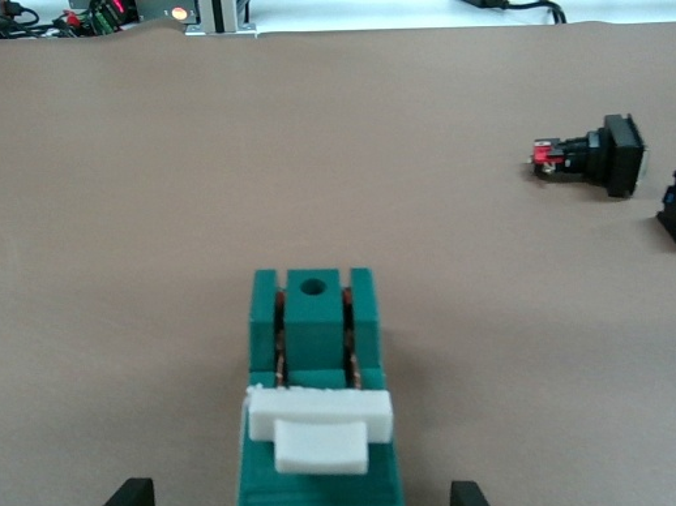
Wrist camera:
The length of the white lever seen at column 320, row 432 is what? In cm, please. No need to be exact.

4 cm

